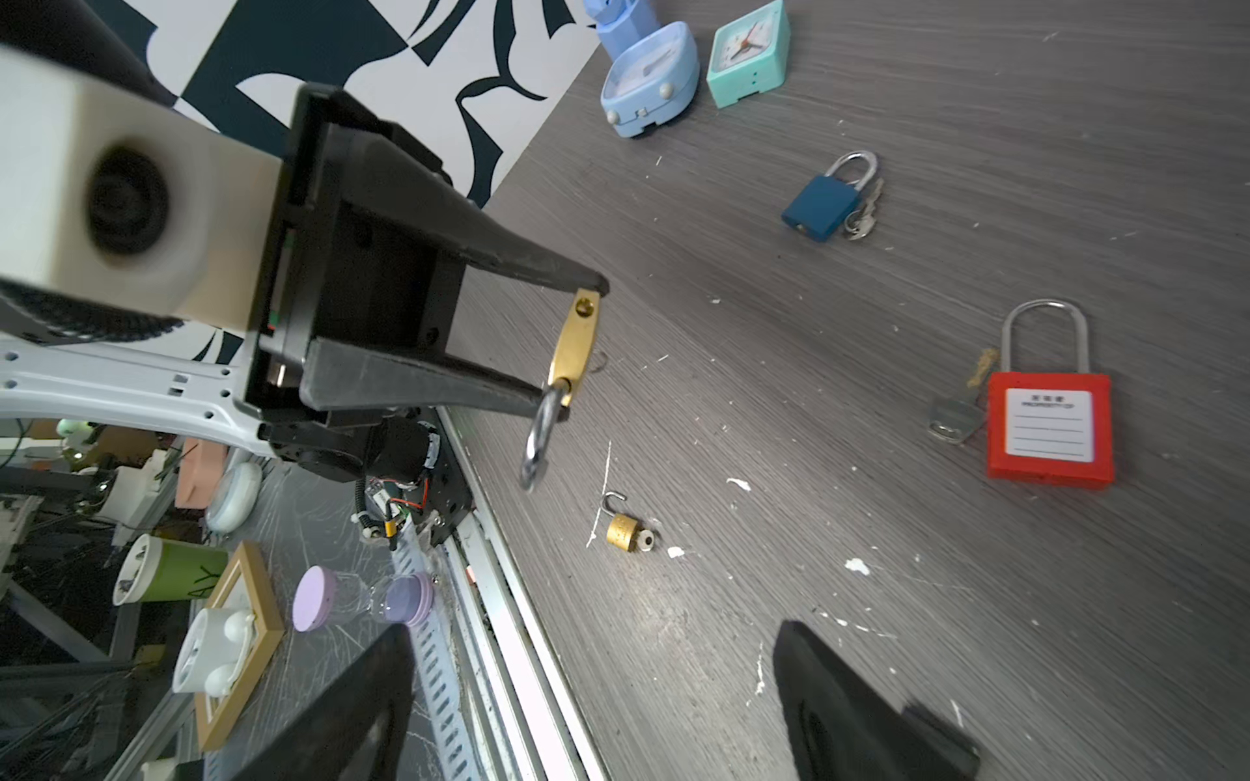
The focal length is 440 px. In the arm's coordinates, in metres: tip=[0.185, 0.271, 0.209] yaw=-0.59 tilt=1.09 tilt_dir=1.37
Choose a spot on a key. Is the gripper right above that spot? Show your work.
Key: at (957, 416)
Going straight down, the gripper lands at: (804, 644)
Offset right in the picture ≈ 0.099 m
Offset up in the picture ≈ 0.097 m
Picture right, in the arm's axes = (cos(yaw), sin(yaw)) = (cos(-0.59), sin(-0.59)) = (0.831, -0.556)
Picture up, in the arm's axes = (-sin(yaw), cos(yaw)) = (0.556, 0.831)
Move = offset right · picture right + offset up · picture up = 0.099 · (0.831, -0.556) + 0.097 · (0.556, 0.831) = (0.136, 0.026) m
New position = tip + move = (0.185, 0.271) + (0.136, 0.026) = (0.321, 0.297) m
Length of the move = √(0.136² + 0.026²) = 0.138 m
Lined up (within 0.02 m)? 0.138 ≥ 0.02, so no
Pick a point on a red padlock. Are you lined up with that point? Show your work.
Red padlock: at (1048, 411)
Going straight down, the gripper lands at: (804, 644)
Offset right in the picture ≈ 0.128 m
Offset up in the picture ≈ 0.086 m
Picture right, in the arm's axes = (cos(yaw), sin(yaw)) = (cos(-0.59), sin(-0.59)) = (0.831, -0.556)
Picture up, in the arm's axes = (-sin(yaw), cos(yaw)) = (0.556, 0.831)
Move = offset right · picture right + offset up · picture up = 0.128 · (0.831, -0.556) + 0.086 · (0.556, 0.831) = (0.154, 0.000) m
New position = tip + move = (0.185, 0.271) + (0.154, 0.000) = (0.339, 0.271) m
Length of the move = √(0.154² + 0.000²) = 0.154 m
Lined up (within 0.02 m)? 0.154 ≥ 0.02, so no
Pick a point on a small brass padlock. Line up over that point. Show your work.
Small brass padlock: at (631, 535)
Going straight down, the gripper lands at: (804, 644)
Offset right in the picture ≈ -0.098 m
Offset up in the picture ≈ 0.063 m
Picture right, in the arm's axes = (cos(yaw), sin(yaw)) = (cos(-0.59), sin(-0.59)) = (0.831, -0.556)
Picture up, in the arm's axes = (-sin(yaw), cos(yaw)) = (0.556, 0.831)
Move = offset right · picture right + offset up · picture up = -0.098 · (0.831, -0.556) + 0.063 · (0.556, 0.831) = (-0.046, 0.107) m
New position = tip + move = (0.185, 0.271) + (-0.046, 0.107) = (0.139, 0.378) m
Length of the move = √((-0.046)² + 0.107²) = 0.116 m
Lined up before the move (within 0.02 m)? 0.116 ≥ 0.02, so no
